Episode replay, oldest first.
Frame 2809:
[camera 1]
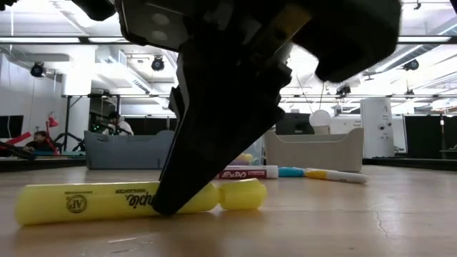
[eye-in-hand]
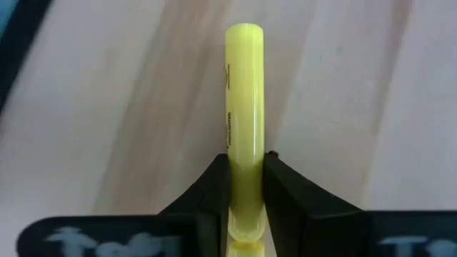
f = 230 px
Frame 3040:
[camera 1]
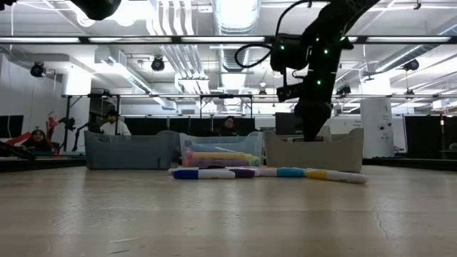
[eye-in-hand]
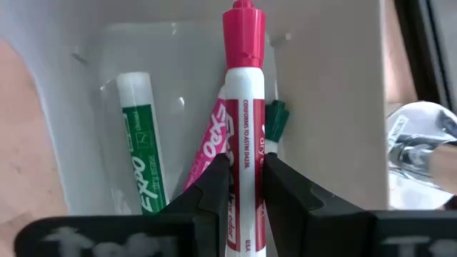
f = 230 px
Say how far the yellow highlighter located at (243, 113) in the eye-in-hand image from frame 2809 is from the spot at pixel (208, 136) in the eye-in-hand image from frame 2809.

About 2.1 cm.

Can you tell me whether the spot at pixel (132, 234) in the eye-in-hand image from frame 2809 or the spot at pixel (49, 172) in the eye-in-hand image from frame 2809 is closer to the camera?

The spot at pixel (132, 234) in the eye-in-hand image from frame 2809.

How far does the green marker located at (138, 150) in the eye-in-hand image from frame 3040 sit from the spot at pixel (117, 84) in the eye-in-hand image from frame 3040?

About 4.1 cm.

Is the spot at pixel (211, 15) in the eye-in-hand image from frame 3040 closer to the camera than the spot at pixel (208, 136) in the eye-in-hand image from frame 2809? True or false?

False.

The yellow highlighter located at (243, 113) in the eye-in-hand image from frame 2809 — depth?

About 10.1 cm.

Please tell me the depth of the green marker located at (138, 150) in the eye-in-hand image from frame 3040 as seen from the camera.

About 13.5 cm.

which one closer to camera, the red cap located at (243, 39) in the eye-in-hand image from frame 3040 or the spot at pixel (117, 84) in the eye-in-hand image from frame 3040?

The red cap located at (243, 39) in the eye-in-hand image from frame 3040.

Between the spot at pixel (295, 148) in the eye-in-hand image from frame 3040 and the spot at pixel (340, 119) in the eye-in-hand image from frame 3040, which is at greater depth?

The spot at pixel (295, 148) in the eye-in-hand image from frame 3040.

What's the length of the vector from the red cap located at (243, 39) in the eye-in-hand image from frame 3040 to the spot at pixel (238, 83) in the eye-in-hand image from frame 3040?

About 1.6 cm.

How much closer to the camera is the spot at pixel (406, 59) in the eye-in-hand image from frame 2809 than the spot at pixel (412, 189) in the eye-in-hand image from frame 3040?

9.0 cm.

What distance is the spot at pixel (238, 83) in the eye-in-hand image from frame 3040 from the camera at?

About 8.9 cm.

